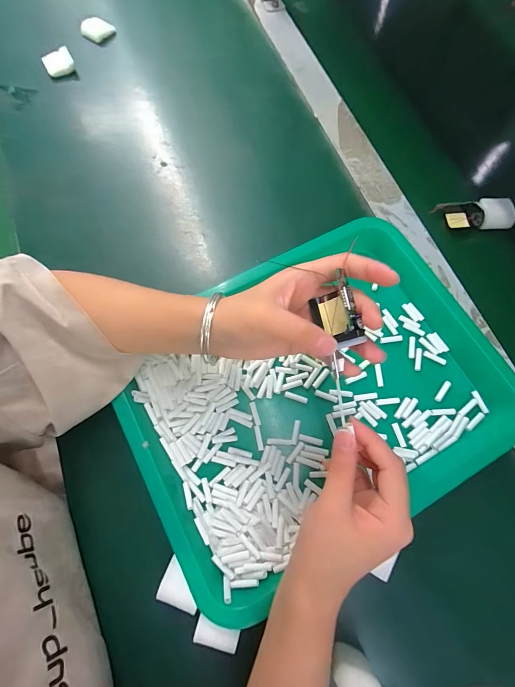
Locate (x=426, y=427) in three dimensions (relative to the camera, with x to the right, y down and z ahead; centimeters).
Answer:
(16.1, 8.0, 30.3)

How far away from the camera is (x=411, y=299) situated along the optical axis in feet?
1.14

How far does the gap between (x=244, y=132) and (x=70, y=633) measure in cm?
52.9

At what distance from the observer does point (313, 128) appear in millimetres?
412

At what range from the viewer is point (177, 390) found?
12.31 inches

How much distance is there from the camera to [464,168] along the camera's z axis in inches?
34.90

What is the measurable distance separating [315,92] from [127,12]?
1.086 ft

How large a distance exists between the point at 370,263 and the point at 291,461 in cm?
18.5

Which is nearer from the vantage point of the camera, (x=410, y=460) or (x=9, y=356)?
(x=9, y=356)

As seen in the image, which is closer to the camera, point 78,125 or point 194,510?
point 194,510

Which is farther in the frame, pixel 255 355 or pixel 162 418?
pixel 162 418

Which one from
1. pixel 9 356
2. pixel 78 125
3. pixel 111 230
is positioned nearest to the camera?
pixel 9 356

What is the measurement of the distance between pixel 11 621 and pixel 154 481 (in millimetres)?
109

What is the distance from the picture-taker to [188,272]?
371 millimetres

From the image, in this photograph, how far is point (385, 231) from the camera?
1.126 feet

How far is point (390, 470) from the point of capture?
208mm

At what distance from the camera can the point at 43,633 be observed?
0.20 meters

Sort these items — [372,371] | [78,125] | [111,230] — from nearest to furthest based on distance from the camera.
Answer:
[372,371] < [111,230] < [78,125]

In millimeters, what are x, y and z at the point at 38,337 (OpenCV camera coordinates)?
(-164, -4, 259)

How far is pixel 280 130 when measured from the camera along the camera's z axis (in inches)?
16.75

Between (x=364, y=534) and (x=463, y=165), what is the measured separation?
1.04 metres

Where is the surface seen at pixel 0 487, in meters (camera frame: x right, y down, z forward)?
(-0.178, 0.101, 0.239)

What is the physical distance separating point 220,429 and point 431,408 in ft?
0.67
